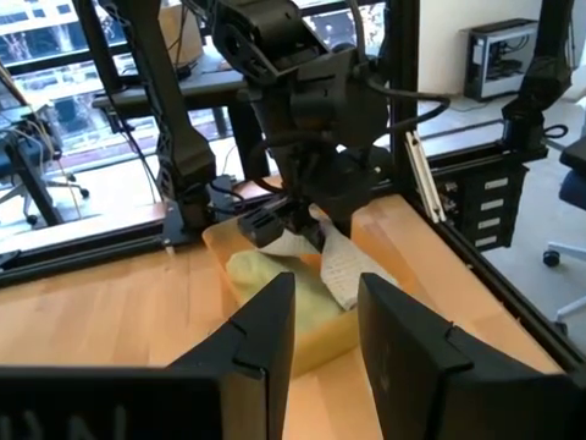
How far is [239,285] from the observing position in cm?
48.3

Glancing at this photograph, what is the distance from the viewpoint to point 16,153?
1.890 meters

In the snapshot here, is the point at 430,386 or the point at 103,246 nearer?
the point at 430,386

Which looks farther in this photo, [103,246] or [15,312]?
[103,246]

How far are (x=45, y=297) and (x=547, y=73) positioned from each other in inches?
33.87

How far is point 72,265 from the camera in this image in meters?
0.644

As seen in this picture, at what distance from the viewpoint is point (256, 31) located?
0.345 m

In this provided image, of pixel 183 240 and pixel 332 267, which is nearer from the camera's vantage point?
pixel 332 267

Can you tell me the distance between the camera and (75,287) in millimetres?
608

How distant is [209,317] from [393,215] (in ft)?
1.082

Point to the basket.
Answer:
(228,249)

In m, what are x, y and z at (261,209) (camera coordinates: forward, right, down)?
(0.434, -0.034, -0.011)

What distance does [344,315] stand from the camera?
0.415 meters

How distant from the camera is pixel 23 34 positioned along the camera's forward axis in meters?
2.726

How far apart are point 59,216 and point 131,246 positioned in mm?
1900

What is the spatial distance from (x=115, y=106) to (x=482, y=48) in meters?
2.981

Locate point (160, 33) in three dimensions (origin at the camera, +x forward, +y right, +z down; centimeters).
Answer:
(52.1, -17.5, -24.6)

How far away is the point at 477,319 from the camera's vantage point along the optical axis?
0.452 m
